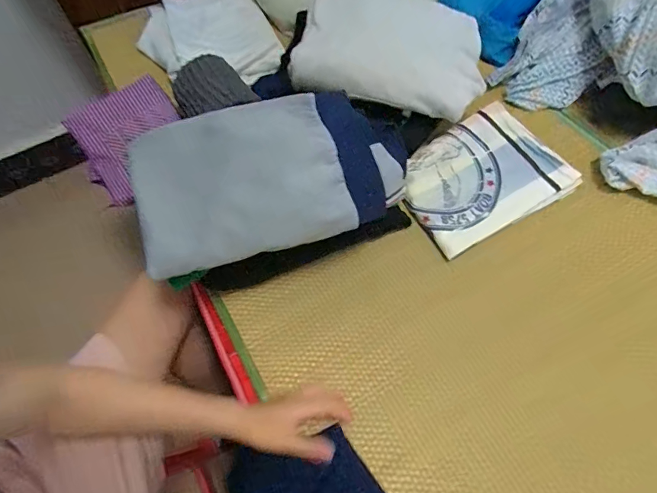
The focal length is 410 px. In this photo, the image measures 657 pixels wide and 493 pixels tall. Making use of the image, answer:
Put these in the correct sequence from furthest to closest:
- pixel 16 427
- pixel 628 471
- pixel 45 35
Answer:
pixel 45 35 → pixel 628 471 → pixel 16 427

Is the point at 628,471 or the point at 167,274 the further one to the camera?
the point at 628,471

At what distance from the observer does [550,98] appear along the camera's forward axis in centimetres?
81.0

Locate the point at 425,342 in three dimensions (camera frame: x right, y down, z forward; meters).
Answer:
(0.141, 0.140, 0.614)

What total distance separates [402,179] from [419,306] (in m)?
0.203

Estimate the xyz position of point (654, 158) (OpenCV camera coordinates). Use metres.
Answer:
(0.540, -0.147, 0.704)

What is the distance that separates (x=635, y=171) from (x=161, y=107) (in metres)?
0.827

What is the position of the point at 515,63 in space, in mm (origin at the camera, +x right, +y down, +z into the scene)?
(372, -364, 824)

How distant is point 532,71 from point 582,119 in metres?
0.131

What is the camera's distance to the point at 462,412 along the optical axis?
0.566 metres

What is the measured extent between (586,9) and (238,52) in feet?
2.290

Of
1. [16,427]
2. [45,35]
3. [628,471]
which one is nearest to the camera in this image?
[16,427]

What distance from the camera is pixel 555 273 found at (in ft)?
2.132

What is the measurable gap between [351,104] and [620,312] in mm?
501

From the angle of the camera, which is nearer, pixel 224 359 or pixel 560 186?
pixel 224 359

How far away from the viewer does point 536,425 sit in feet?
1.844

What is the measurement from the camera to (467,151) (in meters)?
0.738

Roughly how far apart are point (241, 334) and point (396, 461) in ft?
0.880

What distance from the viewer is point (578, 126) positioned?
793 mm

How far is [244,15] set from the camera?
895 millimetres

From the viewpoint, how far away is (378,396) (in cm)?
57.9

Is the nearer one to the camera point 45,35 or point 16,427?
point 16,427

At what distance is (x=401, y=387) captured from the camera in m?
0.584
